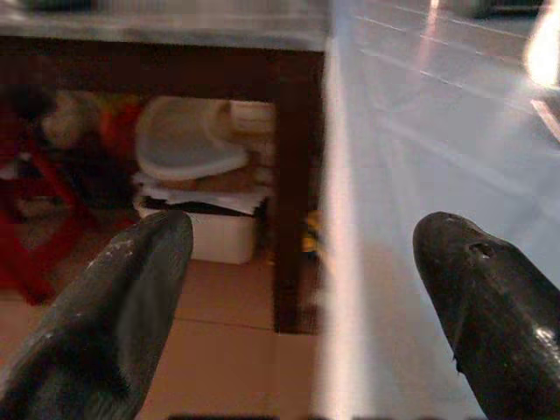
point [270, 378] behind point [338, 66] (depth)	49.6 centimetres
point [478, 177] depth	17.2 centimetres
point [212, 205] distance from viewpoint	86.9 centimetres
